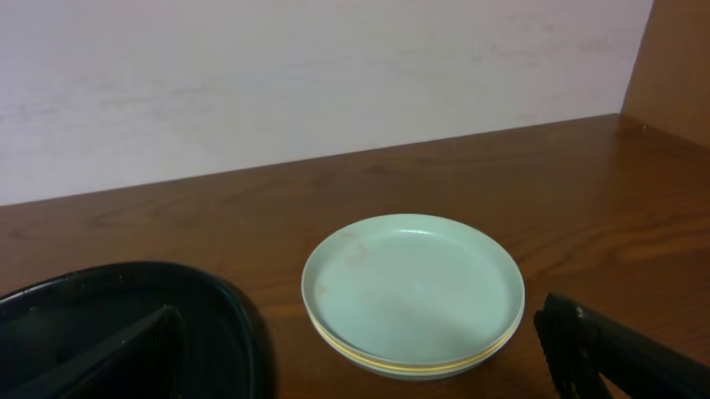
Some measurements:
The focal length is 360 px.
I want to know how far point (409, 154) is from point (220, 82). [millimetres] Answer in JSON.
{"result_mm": 316}
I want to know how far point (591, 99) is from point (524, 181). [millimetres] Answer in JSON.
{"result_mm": 285}
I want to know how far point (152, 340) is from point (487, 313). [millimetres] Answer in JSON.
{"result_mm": 274}
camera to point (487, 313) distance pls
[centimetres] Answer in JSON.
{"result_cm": 29.7}
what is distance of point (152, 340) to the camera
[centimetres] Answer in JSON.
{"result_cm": 8.4}
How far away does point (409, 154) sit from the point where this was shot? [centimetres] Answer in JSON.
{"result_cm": 59.4}
